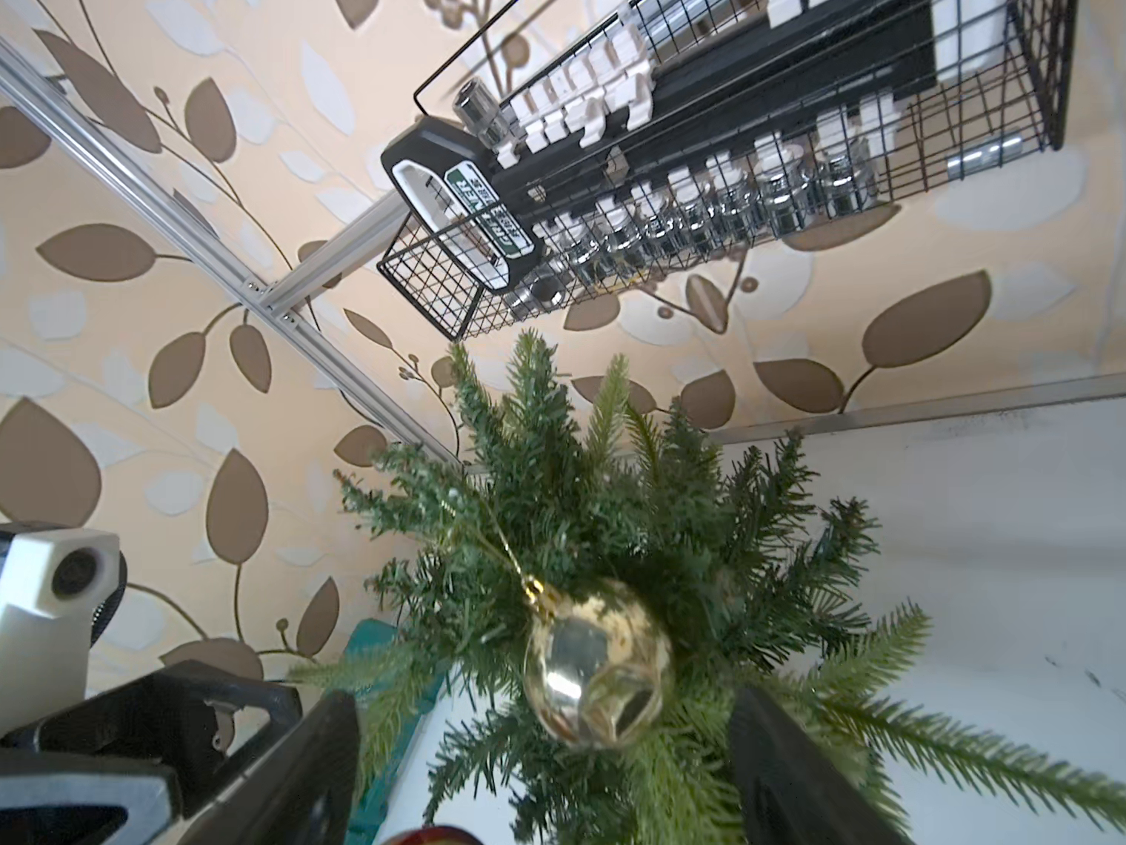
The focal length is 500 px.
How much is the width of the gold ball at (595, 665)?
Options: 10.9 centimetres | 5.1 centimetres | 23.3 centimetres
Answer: 5.1 centimetres
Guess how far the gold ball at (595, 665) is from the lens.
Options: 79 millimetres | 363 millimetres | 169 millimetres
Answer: 169 millimetres
